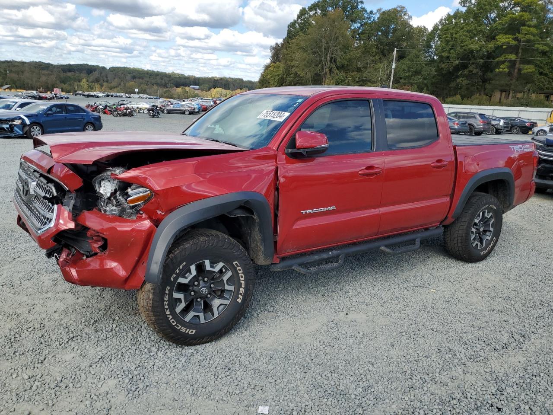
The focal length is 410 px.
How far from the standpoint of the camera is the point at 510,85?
5825 centimetres

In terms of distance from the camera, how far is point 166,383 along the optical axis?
2.69 meters

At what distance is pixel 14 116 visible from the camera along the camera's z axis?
50.4 ft

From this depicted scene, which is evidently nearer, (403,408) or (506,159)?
(403,408)

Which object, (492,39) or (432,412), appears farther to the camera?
(492,39)

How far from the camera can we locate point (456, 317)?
11.9 feet

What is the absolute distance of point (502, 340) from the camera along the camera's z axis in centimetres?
330

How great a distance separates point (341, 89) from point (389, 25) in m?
79.8

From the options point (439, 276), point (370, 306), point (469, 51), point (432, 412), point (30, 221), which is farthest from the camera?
point (469, 51)

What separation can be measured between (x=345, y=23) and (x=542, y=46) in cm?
2808

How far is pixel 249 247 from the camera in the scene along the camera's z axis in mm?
3398

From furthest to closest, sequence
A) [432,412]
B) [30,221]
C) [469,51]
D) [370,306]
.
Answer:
[469,51]
[370,306]
[30,221]
[432,412]

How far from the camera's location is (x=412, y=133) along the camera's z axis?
417cm

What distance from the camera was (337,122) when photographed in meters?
3.71

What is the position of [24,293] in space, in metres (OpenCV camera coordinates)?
(-2.23, 0.76, 3.67)

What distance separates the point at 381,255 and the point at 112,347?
3.21m

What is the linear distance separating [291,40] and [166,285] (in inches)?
3173

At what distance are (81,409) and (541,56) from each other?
6892 cm

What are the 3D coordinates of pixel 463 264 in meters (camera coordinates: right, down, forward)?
(2.18, 0.67, 4.84)

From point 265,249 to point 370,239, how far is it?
4.39 ft

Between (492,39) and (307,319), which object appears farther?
(492,39)

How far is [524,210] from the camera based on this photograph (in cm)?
775

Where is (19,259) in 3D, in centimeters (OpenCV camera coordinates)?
(-271, 54, 438)
